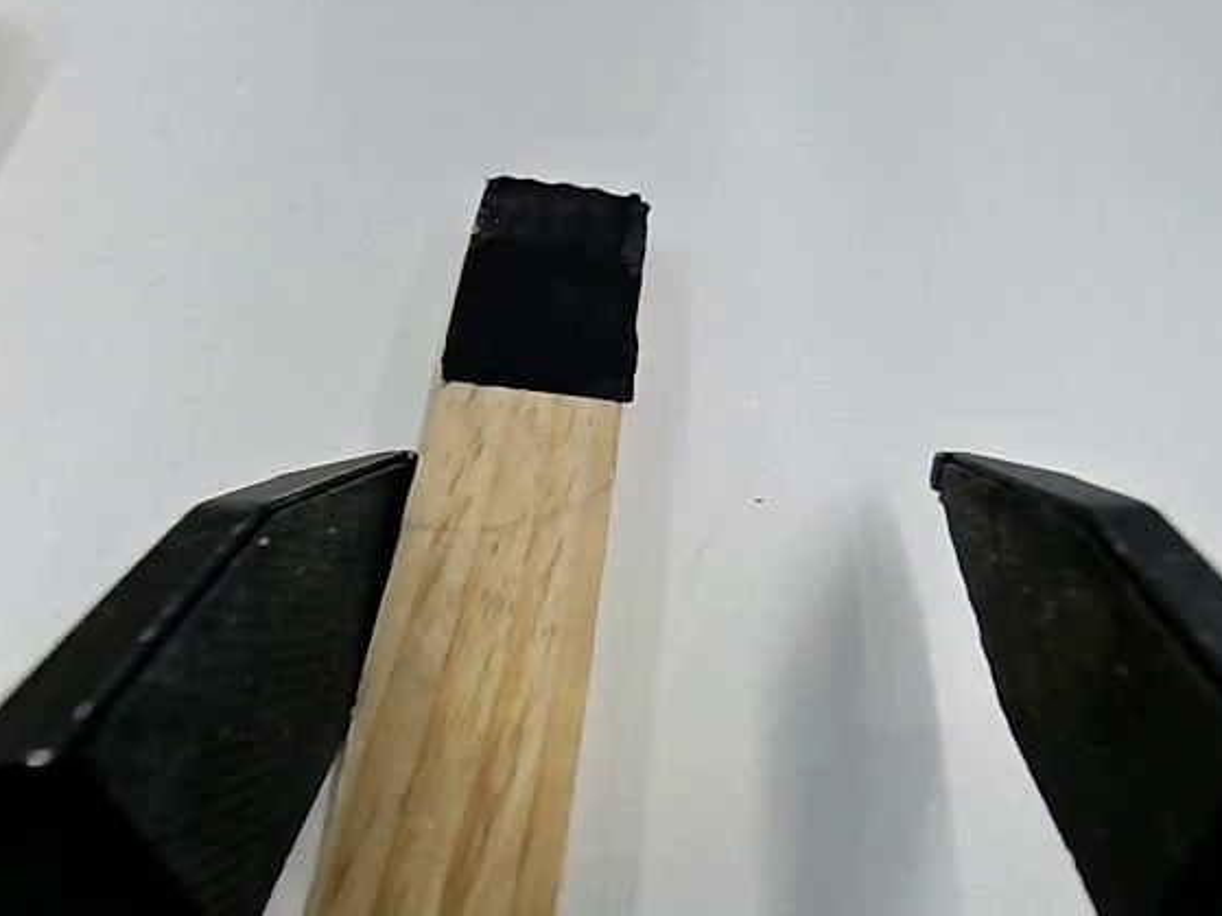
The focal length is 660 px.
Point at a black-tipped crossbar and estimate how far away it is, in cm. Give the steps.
Position in the image: (506, 586)
Opposite edges: (401, 540), (599, 582)
Apparent size = √((599 - 401)² + (582 - 540)²) = 202 px
Physical size ≈ 2.6 cm
Depth = focal length × physical size / apparent size = 660 × 2.6 / 202 = 8.5 cm
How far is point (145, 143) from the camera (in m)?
0.124
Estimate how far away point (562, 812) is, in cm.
7.7
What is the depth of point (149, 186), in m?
0.121
